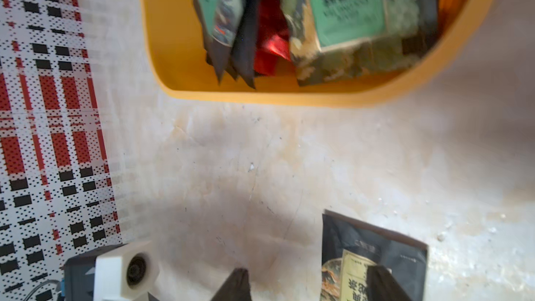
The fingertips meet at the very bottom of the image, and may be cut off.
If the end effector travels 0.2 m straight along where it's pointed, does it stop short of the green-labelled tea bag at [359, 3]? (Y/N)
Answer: N
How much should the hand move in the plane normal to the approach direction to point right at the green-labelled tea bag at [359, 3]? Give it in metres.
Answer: 0.025 m to the right, 0.093 m up
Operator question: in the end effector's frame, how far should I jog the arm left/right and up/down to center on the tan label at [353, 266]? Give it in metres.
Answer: 0.037 m to the right, 0.074 m down
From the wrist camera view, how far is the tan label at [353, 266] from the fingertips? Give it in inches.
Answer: 4.3 in
